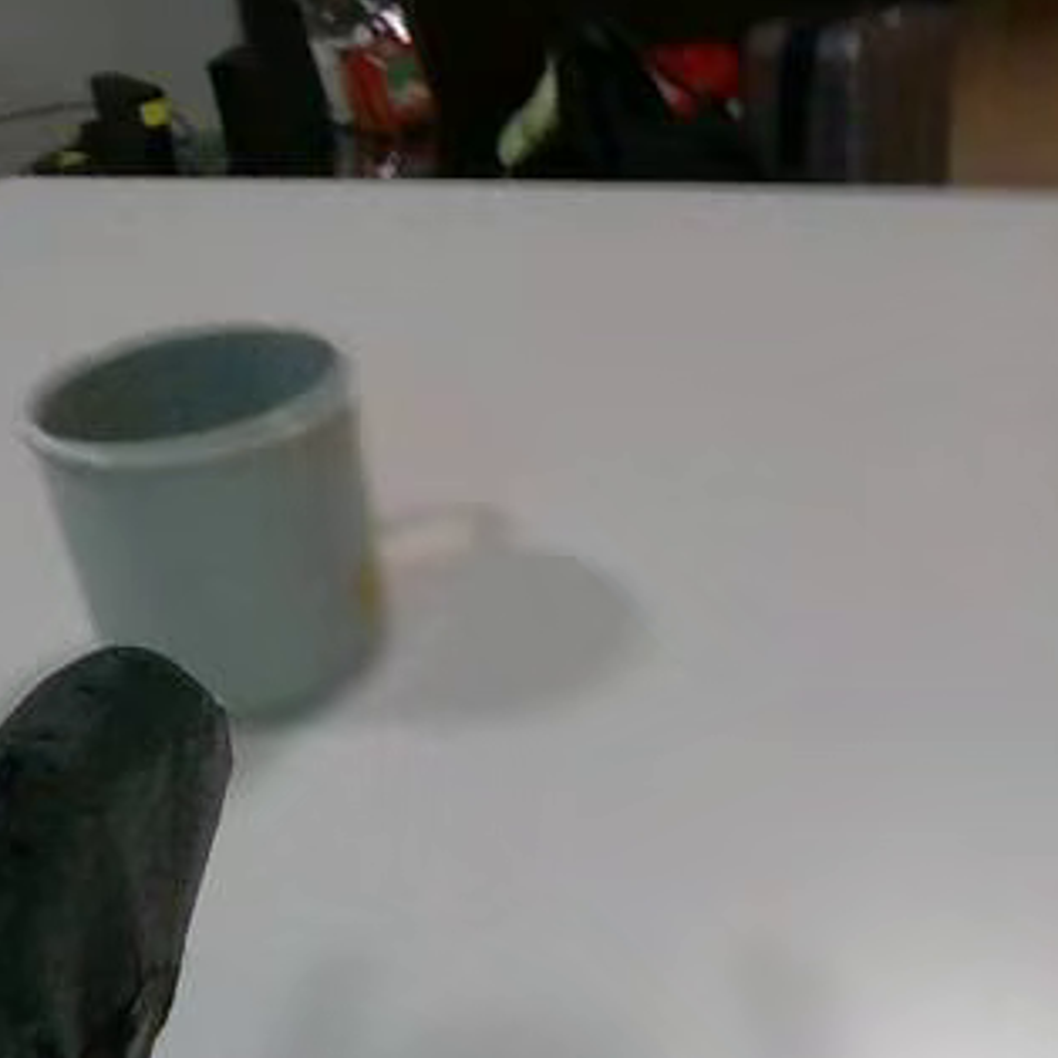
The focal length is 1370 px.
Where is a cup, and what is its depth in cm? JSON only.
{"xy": [210, 510], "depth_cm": 31.9}
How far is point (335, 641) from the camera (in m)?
0.359
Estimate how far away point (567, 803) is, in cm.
31.8
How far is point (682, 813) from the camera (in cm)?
31.1
